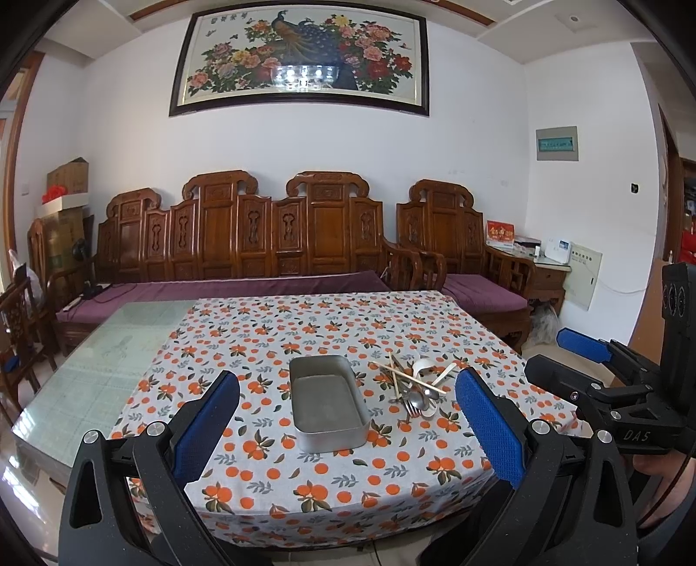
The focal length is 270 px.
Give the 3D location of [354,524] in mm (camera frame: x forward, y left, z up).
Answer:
(323, -12, -378)

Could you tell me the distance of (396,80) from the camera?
54.68 inches

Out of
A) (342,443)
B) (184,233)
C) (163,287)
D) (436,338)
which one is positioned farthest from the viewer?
(184,233)

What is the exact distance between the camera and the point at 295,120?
1.43 metres

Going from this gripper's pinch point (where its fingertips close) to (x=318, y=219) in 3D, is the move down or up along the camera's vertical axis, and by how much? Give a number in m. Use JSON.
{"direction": "up", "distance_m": 0.512}

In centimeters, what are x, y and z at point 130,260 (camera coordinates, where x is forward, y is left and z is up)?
(140.6, 151.8, 24.9)

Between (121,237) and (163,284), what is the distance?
581 millimetres

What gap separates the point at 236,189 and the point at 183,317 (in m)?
1.02

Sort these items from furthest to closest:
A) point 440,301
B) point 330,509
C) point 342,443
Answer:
point 440,301
point 342,443
point 330,509

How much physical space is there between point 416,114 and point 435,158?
352mm

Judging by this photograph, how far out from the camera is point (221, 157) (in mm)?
1423

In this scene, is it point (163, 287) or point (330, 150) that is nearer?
point (163, 287)

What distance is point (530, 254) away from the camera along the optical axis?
1.69m

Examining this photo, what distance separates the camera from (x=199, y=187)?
4.686ft

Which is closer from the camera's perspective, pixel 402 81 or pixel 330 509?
pixel 330 509

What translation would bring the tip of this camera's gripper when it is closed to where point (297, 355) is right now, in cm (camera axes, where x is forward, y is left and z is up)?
(50.9, 12.4, -11.2)

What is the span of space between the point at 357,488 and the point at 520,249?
2065 millimetres

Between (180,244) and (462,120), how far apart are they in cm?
218.2

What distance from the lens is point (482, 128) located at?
1.60 meters

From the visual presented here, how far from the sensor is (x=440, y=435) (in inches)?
16.15

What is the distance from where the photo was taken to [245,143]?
1.42 m

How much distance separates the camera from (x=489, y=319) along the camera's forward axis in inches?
49.54

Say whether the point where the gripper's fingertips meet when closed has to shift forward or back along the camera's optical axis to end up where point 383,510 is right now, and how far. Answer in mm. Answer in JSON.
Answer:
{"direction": "forward", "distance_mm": 178}

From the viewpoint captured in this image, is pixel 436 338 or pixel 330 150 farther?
pixel 330 150

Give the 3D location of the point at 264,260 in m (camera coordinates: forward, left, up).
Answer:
(1.571, 0.506, 0.217)

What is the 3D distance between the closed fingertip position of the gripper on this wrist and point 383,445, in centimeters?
34.7

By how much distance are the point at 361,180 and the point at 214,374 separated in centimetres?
144.8
